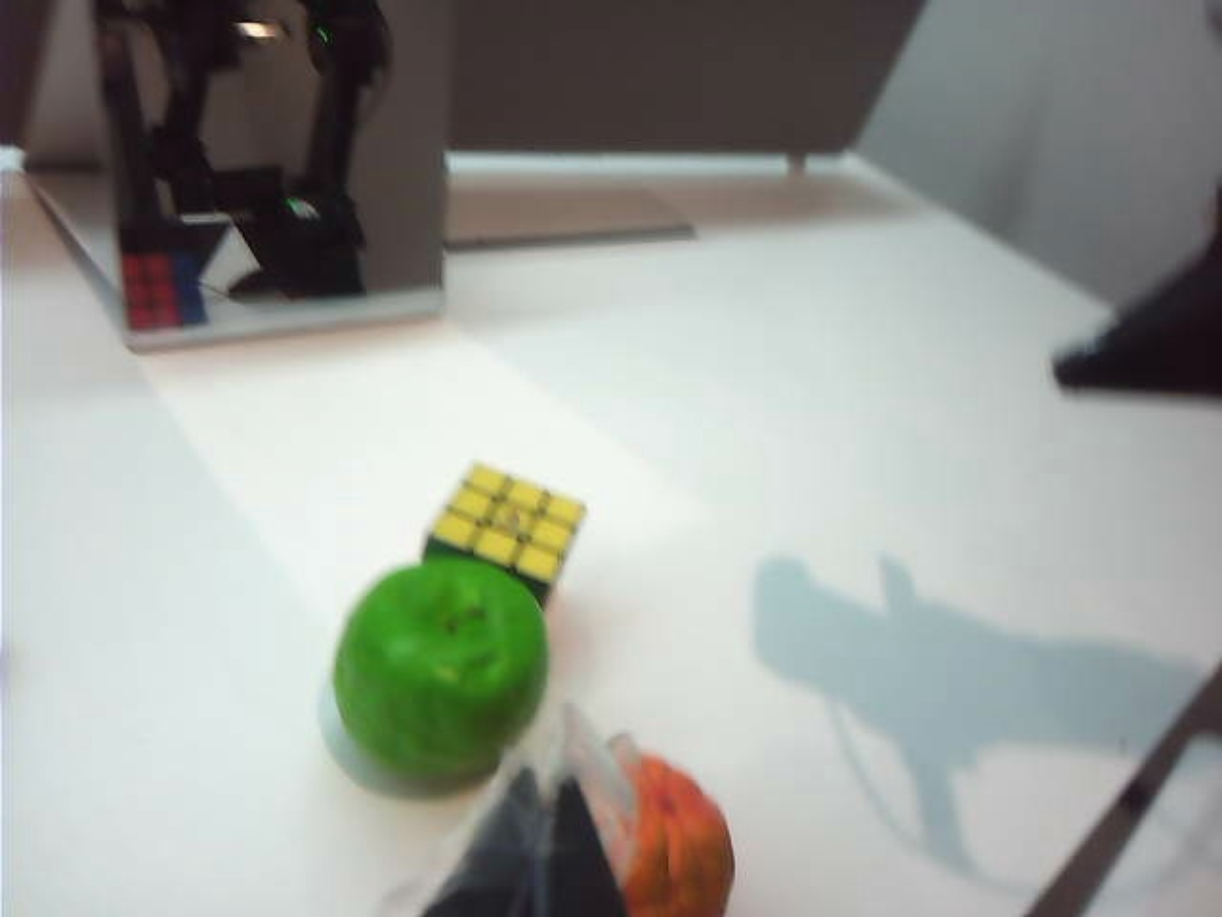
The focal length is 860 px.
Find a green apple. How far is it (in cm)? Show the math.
Pixel: (443, 648)
Edges: (441, 558), (441, 776)
Apparent span = 776 - 558 = 218 px
Real span: about 7.8 cm
Depth = focal length * real span / apparent span = 860 * 7.8 / 218 = 30.8 cm
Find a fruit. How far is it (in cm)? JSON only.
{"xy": [680, 877], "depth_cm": 26.5}
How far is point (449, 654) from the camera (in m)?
0.300
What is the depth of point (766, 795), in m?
0.377
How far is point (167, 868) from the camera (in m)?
0.286
